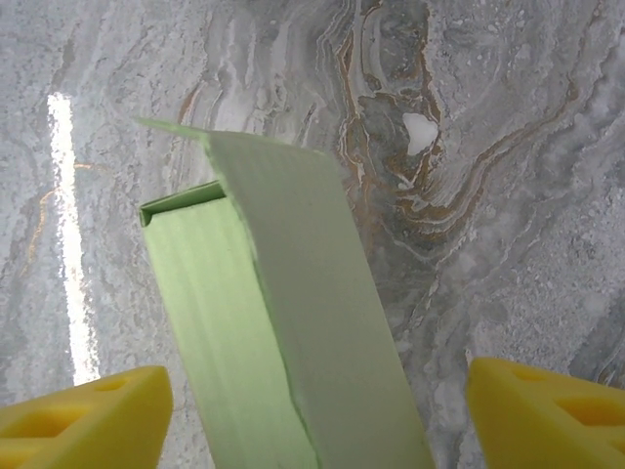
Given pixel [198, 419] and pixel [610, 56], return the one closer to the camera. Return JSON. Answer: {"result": "pixel [198, 419]"}
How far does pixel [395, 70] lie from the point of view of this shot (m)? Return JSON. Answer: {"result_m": 0.191}
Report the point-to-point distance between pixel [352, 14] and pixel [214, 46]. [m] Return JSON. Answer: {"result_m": 0.071}
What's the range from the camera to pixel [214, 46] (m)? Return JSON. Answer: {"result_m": 0.180}
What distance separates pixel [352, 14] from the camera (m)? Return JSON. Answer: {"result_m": 0.191}
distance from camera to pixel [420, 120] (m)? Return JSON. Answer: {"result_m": 0.191}
